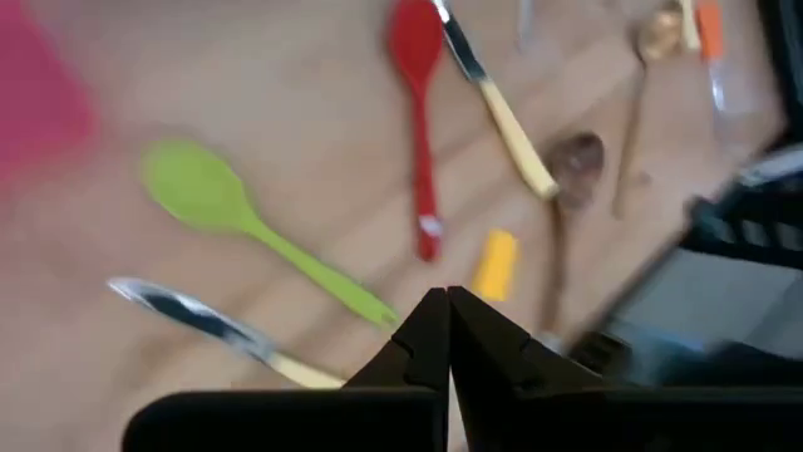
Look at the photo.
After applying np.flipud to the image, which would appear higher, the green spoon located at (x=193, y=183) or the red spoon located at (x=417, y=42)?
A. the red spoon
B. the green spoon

B.

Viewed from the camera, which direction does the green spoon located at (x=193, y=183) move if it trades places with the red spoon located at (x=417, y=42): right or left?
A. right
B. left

A.

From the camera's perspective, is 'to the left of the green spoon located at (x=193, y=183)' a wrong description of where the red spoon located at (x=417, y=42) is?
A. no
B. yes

B.

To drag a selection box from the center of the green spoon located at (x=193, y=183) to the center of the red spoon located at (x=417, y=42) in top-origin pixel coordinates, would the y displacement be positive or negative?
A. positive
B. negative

B.

